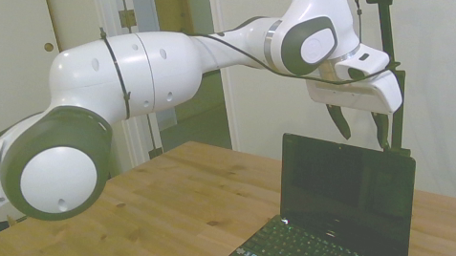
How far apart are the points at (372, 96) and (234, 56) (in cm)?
25.6
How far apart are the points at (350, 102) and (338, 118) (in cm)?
7.6
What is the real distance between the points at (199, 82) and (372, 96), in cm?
32.9
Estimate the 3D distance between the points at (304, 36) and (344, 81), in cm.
15.5
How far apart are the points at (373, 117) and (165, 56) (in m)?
0.427
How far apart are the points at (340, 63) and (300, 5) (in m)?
0.128
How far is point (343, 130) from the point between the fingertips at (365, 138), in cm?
4.8
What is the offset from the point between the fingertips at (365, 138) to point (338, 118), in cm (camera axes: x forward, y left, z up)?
0.8, 5.4, 4.1
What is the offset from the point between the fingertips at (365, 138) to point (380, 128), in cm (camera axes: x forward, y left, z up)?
-6.7, -0.6, 2.7
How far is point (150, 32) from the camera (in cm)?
49.6
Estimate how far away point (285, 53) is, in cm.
59.4
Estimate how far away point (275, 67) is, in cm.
63.7
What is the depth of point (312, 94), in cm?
80.2
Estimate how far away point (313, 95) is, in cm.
80.1
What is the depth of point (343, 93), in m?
0.728
